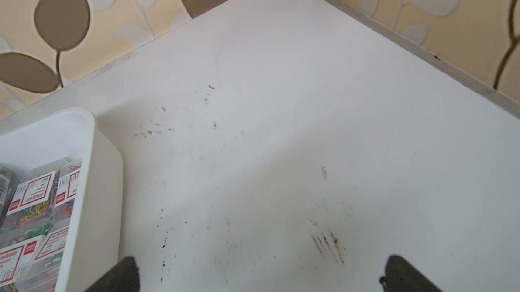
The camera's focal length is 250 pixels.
- the white storage box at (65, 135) lateral offset relative to the gripper: 23.3 cm to the left
- forward fingertip travel left to the white storage box: 19.8 cm
